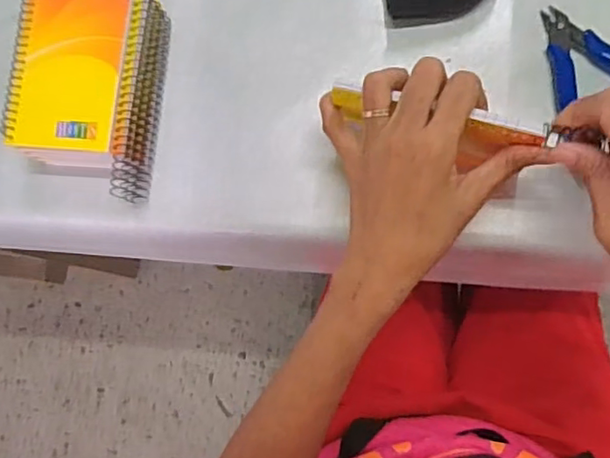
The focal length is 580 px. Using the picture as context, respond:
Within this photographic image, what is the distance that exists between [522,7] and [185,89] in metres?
0.257

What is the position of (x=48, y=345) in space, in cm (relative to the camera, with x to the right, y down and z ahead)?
(-55.4, 25.3, 120.7)

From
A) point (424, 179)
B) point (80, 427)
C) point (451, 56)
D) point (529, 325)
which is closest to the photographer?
point (424, 179)

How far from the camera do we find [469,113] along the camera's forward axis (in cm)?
35.2

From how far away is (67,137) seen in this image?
16.23 inches

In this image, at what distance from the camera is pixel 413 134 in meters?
0.353

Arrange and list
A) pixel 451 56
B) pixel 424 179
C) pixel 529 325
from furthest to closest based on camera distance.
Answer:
pixel 529 325 → pixel 451 56 → pixel 424 179

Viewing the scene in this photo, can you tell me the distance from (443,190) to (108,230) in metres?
0.264

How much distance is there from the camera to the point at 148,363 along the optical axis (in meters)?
1.197

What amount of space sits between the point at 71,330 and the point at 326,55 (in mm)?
979

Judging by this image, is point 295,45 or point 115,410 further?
point 115,410

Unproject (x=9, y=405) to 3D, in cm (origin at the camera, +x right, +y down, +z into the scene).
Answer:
(-63.3, 37.9, 117.6)

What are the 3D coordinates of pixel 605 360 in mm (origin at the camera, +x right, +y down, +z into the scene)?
(293, 130, 562)

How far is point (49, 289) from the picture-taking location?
122.8 centimetres

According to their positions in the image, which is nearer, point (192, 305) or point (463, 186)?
point (463, 186)

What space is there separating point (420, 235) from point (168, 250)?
0.658 feet

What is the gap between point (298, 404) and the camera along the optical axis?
1.200 ft

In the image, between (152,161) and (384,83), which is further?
(152,161)

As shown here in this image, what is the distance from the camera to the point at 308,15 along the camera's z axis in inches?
18.58

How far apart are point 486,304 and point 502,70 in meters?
0.273

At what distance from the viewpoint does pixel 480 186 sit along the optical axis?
0.365 metres

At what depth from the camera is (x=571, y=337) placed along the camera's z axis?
57.2 cm

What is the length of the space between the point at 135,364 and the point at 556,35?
1.028 meters
